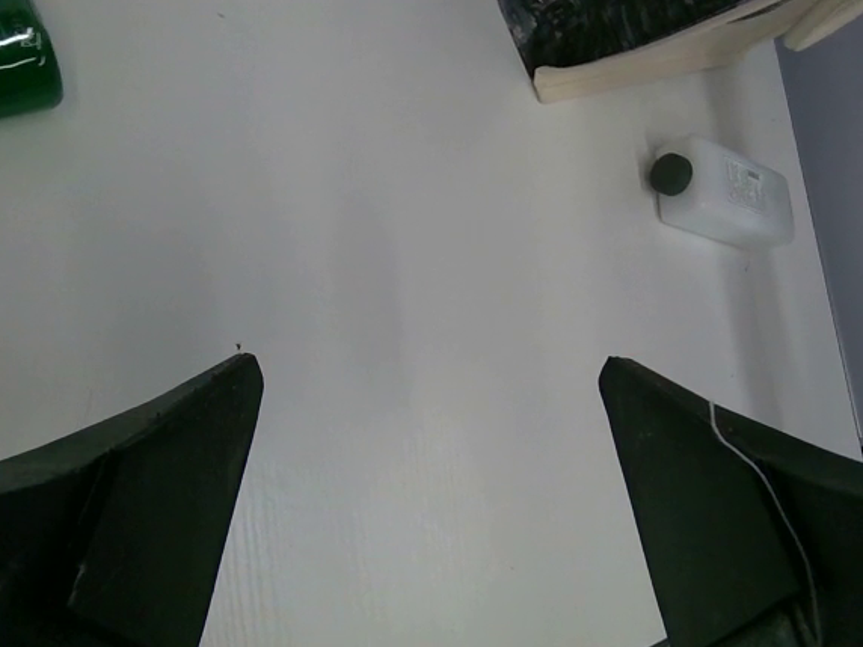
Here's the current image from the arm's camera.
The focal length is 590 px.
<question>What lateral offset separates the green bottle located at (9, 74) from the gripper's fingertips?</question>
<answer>left: 0.175 m</answer>
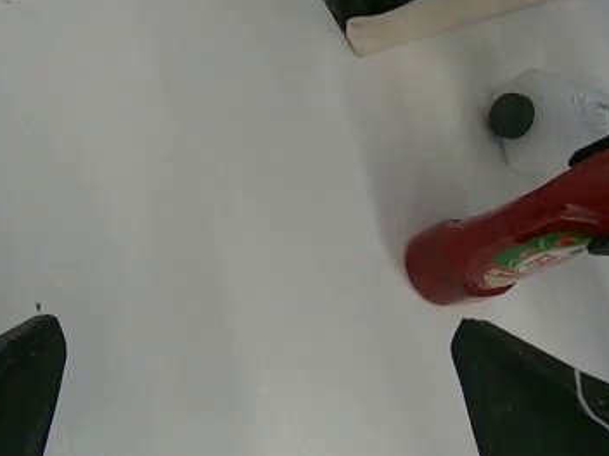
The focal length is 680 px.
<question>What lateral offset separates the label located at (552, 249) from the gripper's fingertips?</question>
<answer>right: 0.163 m</answer>
